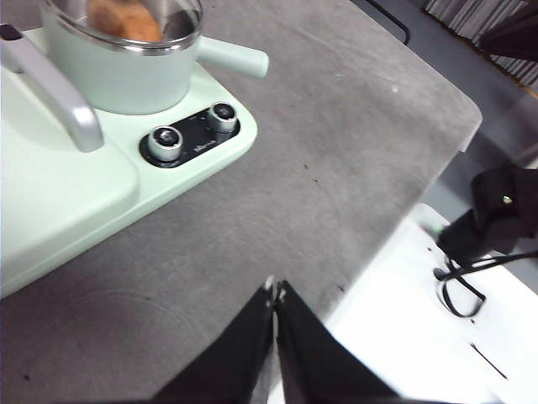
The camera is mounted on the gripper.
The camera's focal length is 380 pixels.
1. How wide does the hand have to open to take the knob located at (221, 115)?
~3.3 centimetres.
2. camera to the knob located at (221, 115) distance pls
~44.7 centimetres.
